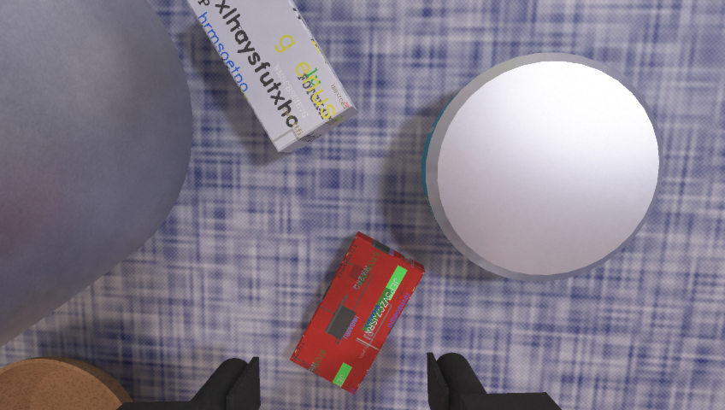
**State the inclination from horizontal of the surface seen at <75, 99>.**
83 degrees

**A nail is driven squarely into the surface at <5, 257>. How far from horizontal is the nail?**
5 degrees

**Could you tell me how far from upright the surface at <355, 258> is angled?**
90 degrees

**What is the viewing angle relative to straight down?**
9 degrees

